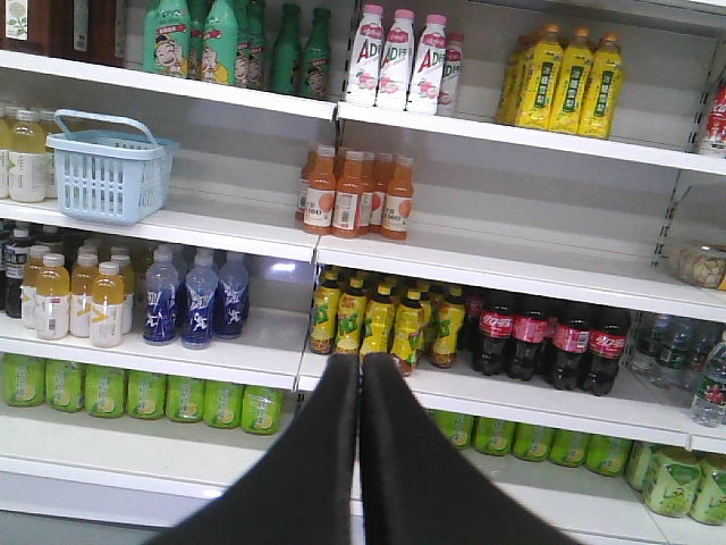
Determine whether the spot at pixel (138, 183) is located at a distance greater than 7 ft from the camera. True or false?
Answer: false
How far from the camera would you say the spot at pixel (131, 496) is (feet)? No need to be exact.
Answer: 4
Kindly provide the distance between the spot at pixel (507, 341) and the spot at pixel (52, 345). I need it in feet. No need to be exact.
Answer: 3
Depth estimate for the spot at pixel (211, 273), please. I need it in feet. No need to be exact.
Answer: 4
Need depth of the spot at pixel (52, 345) from the camera. I need it in feet. No need to be exact.
Answer: 4
How far does the spot at pixel (503, 182) lie from the point of view of this shot (feet)? No need to be exact.
Answer: 5
